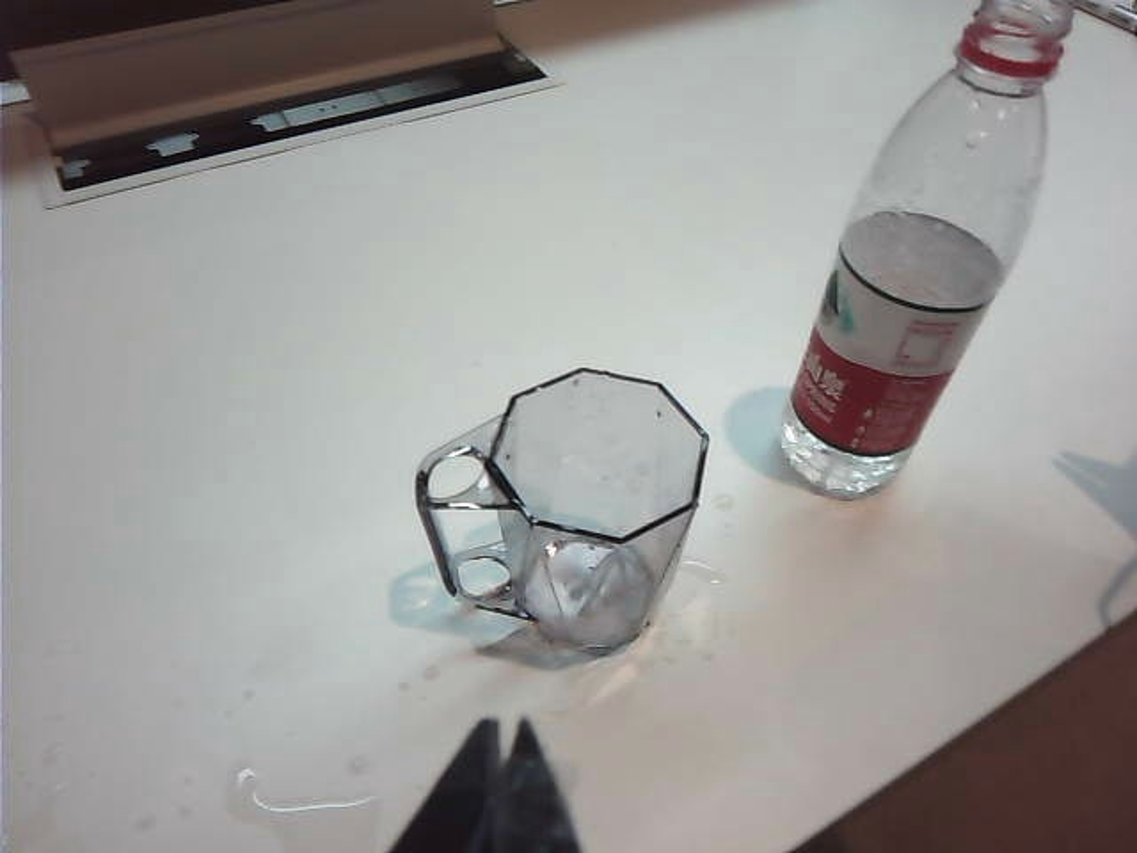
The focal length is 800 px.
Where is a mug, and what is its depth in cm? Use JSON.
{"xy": [587, 475], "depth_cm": 35.3}
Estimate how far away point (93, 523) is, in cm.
38.3
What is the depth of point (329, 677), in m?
0.340
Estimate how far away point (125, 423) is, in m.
0.423
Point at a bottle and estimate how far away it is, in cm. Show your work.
Pixel: (946, 203)
Endpoints: (854, 202), (1002, 276)
Size in pixels = sqrt((1002 - 854)^2 + (276 - 202)^2) = 165 px
True size: about 6.3 cm
Depth = focal length * true size / size in pixels = 800 * 6.3 / 165 = 30.5 cm
